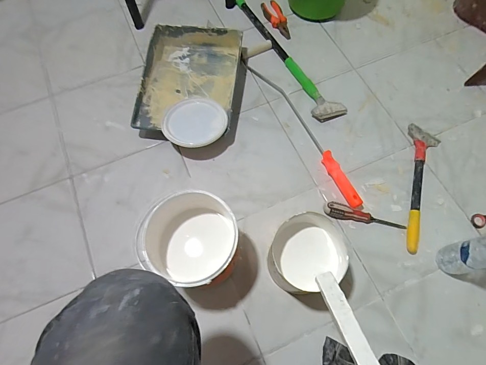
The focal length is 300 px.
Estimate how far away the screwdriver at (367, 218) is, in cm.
72.7
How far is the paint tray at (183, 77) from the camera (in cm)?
88.9
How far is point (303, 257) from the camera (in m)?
0.572
